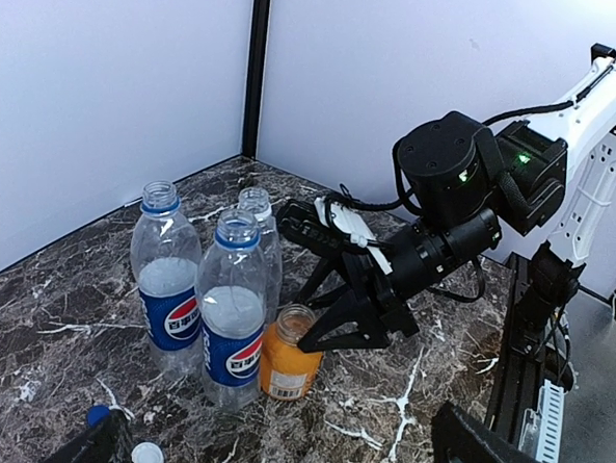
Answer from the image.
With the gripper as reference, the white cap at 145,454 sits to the left.
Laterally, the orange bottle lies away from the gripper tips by 1 cm right.
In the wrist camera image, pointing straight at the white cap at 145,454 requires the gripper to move down.
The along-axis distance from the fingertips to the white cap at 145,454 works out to 12 cm.
